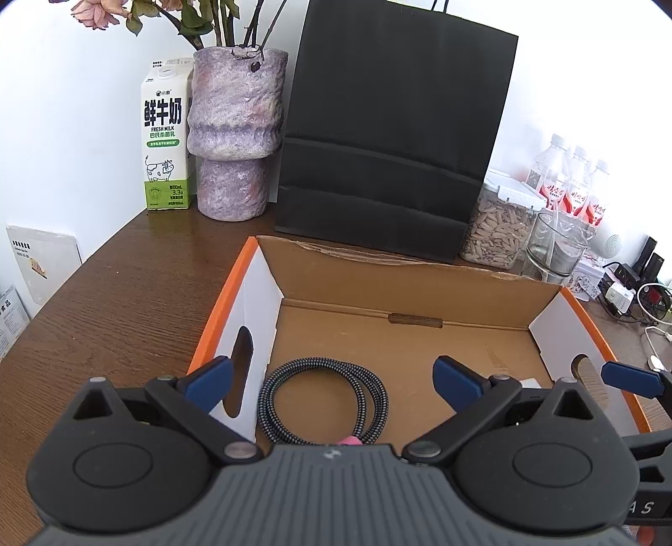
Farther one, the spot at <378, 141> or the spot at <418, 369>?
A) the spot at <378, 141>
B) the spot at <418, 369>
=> A
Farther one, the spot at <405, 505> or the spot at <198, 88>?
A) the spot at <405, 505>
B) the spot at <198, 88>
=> B
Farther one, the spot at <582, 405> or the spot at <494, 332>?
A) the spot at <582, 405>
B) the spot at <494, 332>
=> B
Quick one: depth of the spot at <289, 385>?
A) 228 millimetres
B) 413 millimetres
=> A
